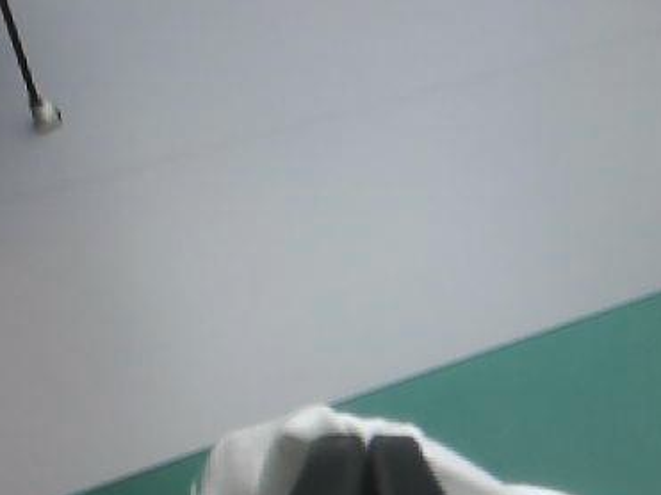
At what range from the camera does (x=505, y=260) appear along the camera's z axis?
1982mm

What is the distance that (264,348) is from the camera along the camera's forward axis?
1.869 meters

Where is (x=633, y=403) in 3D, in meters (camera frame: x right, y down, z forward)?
(0.239, 0.124, 0.688)

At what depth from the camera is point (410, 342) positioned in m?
1.833

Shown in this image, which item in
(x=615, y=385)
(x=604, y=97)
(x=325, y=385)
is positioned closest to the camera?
(x=615, y=385)

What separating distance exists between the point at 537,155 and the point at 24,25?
1.803 meters

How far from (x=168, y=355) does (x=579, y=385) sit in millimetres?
1313

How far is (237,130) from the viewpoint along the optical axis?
8.098 ft

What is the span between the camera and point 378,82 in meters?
2.575

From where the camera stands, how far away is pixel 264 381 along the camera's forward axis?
5.904ft

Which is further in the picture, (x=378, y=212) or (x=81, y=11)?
(x=81, y=11)

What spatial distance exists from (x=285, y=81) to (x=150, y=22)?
0.619 meters

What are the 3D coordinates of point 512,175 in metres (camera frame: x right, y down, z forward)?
(0.457, -0.182, 2.203)

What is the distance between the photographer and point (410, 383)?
2.348 feet

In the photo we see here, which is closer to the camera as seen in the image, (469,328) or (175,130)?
(469,328)

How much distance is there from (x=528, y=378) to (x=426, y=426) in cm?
9.7

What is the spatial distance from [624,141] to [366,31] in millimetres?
930

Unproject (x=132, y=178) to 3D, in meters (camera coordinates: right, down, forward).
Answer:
(-0.522, -0.181, 2.361)

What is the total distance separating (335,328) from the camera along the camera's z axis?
188.6 cm

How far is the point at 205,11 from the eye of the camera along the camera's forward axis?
9.756 feet

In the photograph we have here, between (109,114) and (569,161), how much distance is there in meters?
1.311

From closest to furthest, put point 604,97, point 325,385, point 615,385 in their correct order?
point 615,385, point 325,385, point 604,97

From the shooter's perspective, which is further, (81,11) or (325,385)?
(81,11)
